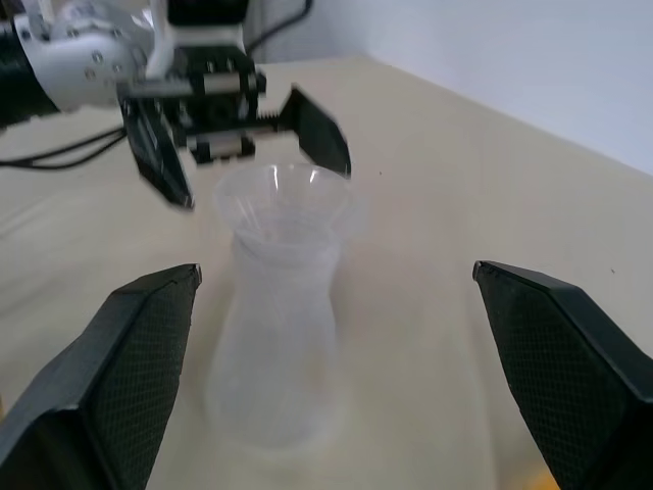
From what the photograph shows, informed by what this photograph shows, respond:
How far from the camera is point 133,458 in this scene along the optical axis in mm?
64

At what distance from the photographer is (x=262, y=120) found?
0.245 metres

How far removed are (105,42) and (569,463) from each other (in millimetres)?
300

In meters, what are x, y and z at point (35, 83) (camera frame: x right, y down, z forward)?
(-0.177, -0.100, 0.246)

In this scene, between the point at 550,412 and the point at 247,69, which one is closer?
the point at 550,412

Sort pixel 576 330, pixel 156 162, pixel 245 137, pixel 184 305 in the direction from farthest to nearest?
pixel 245 137, pixel 156 162, pixel 184 305, pixel 576 330

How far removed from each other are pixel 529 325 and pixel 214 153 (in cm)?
19.6

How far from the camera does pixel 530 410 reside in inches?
2.99

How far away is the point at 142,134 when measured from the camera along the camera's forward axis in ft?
0.593

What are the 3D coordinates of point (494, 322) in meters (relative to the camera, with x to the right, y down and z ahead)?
(0.040, 0.018, 0.092)

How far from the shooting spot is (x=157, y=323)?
74 mm

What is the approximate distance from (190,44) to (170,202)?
0.312 feet

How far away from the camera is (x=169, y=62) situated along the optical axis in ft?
0.686

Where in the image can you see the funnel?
(283, 200)

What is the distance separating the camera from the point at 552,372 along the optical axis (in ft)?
0.226

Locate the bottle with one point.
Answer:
[273, 348]

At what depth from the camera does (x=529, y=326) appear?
7.6 centimetres

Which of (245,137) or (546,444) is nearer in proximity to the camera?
(546,444)
